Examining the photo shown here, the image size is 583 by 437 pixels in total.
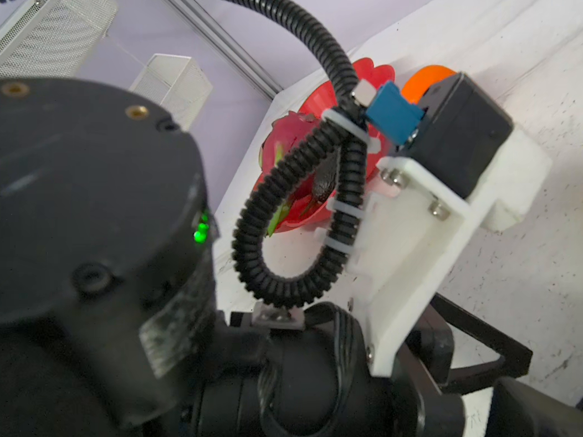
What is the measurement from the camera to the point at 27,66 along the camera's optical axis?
2.216 ft

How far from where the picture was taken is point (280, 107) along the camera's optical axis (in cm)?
85.6

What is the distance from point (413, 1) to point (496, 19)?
0.770 feet

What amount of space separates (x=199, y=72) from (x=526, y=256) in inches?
25.00

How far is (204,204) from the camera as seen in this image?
0.074m

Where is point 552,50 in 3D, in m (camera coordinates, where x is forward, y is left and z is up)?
(0.310, -0.240, 0.146)

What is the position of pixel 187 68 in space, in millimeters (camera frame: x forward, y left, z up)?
(704, 167, 238)

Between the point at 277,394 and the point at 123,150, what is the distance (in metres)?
0.078

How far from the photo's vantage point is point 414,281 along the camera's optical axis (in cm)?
11.6

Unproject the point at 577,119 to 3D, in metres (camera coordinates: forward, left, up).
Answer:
(0.254, -0.221, 0.073)

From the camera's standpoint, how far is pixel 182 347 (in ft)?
0.259

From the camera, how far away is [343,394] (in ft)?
0.377

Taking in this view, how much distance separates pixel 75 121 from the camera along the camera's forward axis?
0.259 feet

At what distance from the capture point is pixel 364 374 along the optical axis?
0.390 ft

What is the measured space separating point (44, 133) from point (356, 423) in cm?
10.4

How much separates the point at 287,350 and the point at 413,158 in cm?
7.0

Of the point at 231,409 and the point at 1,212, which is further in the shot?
the point at 231,409

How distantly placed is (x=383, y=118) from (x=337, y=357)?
0.243 ft

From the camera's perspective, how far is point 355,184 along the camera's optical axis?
0.393 feet

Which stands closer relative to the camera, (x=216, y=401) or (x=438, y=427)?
(x=438, y=427)

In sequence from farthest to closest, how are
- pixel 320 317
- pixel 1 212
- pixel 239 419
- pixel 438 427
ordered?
pixel 320 317 > pixel 239 419 > pixel 438 427 > pixel 1 212

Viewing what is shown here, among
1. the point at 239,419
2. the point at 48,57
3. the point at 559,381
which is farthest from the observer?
the point at 48,57

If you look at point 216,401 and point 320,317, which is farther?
point 320,317
